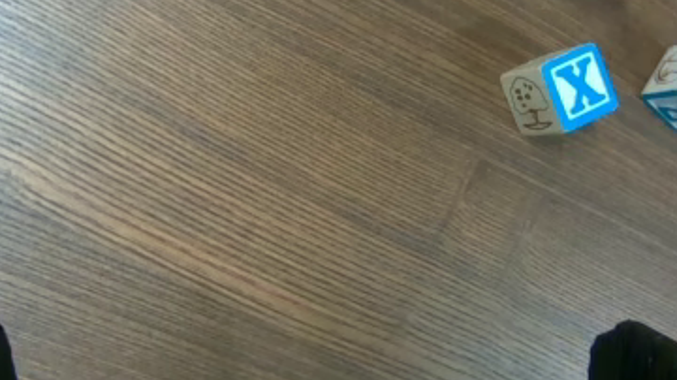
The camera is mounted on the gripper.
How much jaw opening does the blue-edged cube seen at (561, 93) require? Close to 4.1 centimetres.
